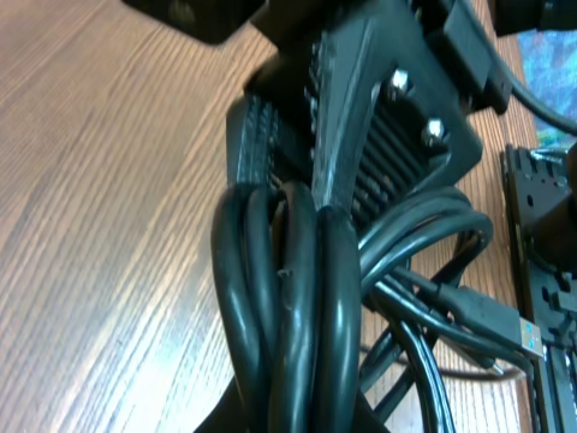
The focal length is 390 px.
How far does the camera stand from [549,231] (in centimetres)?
34.7

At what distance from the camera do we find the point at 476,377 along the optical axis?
331 millimetres

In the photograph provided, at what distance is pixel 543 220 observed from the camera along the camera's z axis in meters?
0.36

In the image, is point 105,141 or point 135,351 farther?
point 105,141

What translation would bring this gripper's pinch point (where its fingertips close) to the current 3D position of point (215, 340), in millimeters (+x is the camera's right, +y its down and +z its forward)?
(-63, 69, 230)

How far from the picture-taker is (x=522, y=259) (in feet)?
1.22

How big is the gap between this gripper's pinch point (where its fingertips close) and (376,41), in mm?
85

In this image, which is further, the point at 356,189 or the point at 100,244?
the point at 100,244

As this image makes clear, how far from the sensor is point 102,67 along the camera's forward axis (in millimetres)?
488

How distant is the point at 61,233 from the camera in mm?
363

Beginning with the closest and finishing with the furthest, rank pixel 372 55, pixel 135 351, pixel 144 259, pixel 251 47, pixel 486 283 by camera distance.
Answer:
1. pixel 372 55
2. pixel 135 351
3. pixel 144 259
4. pixel 486 283
5. pixel 251 47

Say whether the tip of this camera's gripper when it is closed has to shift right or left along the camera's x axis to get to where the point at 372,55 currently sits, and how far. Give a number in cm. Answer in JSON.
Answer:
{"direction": "right", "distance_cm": 2.0}

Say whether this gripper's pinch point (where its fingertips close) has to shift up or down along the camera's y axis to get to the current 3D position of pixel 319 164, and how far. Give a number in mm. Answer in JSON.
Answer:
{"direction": "up", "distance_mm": 48}

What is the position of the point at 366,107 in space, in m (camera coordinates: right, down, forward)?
(0.022, -0.030, 0.108)

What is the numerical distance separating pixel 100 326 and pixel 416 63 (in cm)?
31.2

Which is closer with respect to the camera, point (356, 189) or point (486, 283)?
point (356, 189)

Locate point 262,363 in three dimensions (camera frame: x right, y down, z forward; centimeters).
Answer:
(-0.4, 2.5, 6.6)

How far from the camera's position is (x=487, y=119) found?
51.7cm

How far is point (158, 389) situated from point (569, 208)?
1.221ft

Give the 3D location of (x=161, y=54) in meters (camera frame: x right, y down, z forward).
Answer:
(-0.164, -0.210, 0.513)

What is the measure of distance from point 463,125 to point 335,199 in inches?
2.23

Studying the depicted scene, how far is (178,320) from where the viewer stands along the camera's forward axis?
13.04 inches

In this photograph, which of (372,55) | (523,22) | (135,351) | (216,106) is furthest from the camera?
(216,106)

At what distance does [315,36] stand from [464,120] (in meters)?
0.06

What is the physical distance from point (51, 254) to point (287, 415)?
35.8 centimetres

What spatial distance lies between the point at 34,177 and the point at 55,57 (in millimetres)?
188

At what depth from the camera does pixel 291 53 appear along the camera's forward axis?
14.4 centimetres
